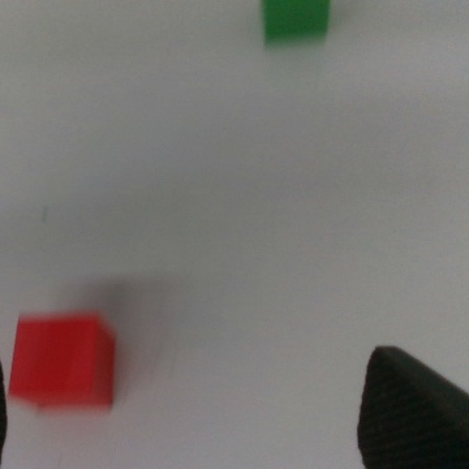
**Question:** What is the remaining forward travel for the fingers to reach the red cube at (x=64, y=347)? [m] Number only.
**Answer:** 0.190

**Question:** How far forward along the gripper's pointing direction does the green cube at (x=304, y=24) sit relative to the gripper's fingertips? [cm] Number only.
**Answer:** 39.3

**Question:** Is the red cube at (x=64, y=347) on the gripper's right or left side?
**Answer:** left

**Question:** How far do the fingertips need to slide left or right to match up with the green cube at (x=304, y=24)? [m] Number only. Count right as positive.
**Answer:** 0.113

